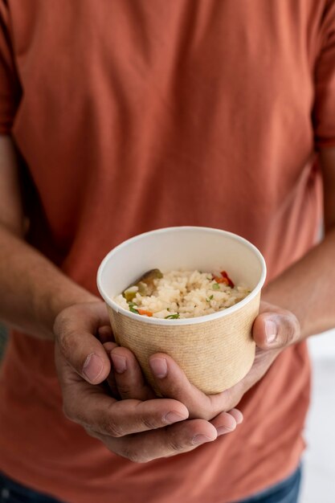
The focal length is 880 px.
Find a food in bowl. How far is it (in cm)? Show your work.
Location: (181, 293)
Endpoints: (114, 298), (249, 290)
Apparent span = sqrt((249 - 114)**2 + (298 - 290)**2) = 135 px
Real span ~ 9.3 cm
Depth = focal length * real span / apparent span = 880 * 9.3 / 135 = 60.6 cm
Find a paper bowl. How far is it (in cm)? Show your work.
Location: (187, 337)
Endpoints: (136, 236), (243, 376)
Apparent span = sqrt((243 - 136)**2 + (376 - 236)**2) = 176 px
Real span ~ 11.9 cm
Depth = focal length * real span / apparent span = 880 * 11.9 / 176 = 59.5 cm
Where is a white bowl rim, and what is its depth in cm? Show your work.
Location: (192, 319)
Endpoints: (97, 285), (266, 272)
Apparent span = sqrt((266 - 97)**2 + (285 - 272)**2) = 169 px
Real span ~ 10.6 cm
Depth = focal length * real span / apparent span = 880 * 10.6 / 169 = 55.2 cm
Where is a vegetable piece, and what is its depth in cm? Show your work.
Location: (145, 283)
Endpoints: (124, 296), (161, 272)
Apparent span = sqrt((161 - 124)**2 + (296 - 272)**2) = 44 px
Real span ~ 3.1 cm
Depth = focal length * real span / apparent span = 880 * 3.1 / 44 = 62.0 cm
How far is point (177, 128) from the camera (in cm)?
71.7
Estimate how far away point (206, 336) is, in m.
0.56
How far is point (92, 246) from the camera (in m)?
0.75
